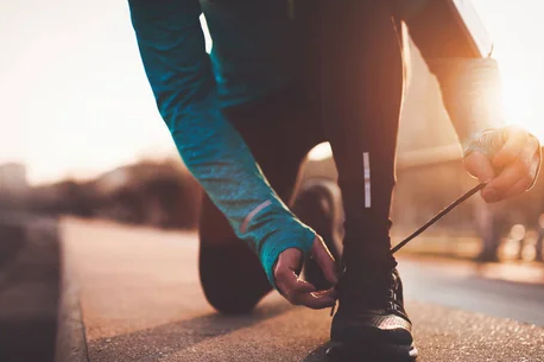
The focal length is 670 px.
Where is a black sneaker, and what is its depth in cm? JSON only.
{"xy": [372, 319], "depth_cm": 81.1}
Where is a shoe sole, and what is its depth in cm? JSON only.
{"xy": [372, 353], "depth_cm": 78.9}
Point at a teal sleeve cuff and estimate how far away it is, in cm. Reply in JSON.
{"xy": [284, 242], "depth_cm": 81.5}
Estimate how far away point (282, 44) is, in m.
1.198
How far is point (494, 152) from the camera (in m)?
0.793
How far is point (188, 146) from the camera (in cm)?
97.3
